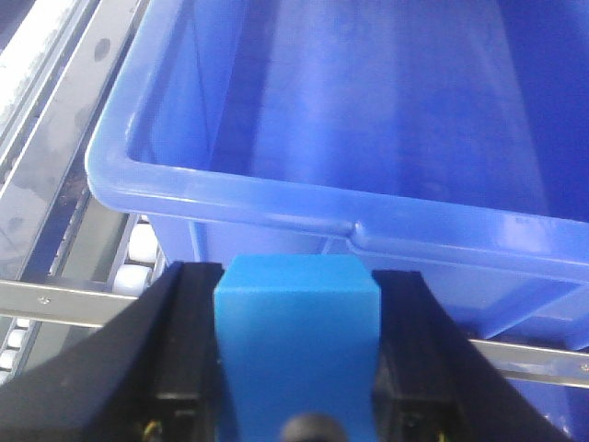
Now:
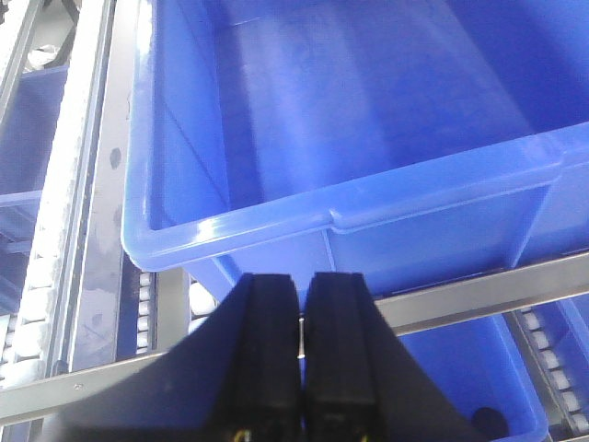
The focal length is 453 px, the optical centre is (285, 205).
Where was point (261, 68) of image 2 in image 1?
[297, 21]
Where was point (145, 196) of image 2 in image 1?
[134, 113]
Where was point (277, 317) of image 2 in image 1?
on the gripper
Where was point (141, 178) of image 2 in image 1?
[136, 88]
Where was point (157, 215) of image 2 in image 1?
[140, 143]
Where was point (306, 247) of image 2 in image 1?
[299, 247]
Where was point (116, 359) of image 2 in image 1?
[22, 277]
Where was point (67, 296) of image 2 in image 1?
out of view
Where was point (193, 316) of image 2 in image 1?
[128, 260]
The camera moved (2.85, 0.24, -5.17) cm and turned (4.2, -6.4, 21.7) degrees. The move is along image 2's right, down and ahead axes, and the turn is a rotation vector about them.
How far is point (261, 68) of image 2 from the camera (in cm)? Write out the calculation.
In image 1: (297, 21)
Lens distortion: small
With the camera's turn undone = (297, 21) rotated by (-4.2, 6.4, -21.7) degrees = (284, 57)
Disparity in x = 284 - 261 = 23 px
Pixels from centre = 284 - 285 = -1 px
Depth = (focal length × move right - pixels from centre × move ahead) / disparity = (453 × 2.85 - (-1) × (-5.17)) / 23 = (1291.05 - 5.17) / 23 = 1285.88 / 23 = 55.9 cm
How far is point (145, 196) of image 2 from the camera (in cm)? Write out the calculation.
In image 1: (134, 113)
Lens distortion: small
With the camera's turn undone = (134, 113) rotated by (-4.2, 6.4, -21.7) degrees = (172, 199)
Disparity in x = 172 - 145 = 27 px
Pixels from centre = 172 - 285 = -113 px
Depth = (focal length × move right - pixels from centre × move ahead) / disparity = (453 × 2.85 - (-113) × (-5.17)) / 27 = (1291.05 - 584.21) / 27 = 706.84 / 27 = 26.2 cm
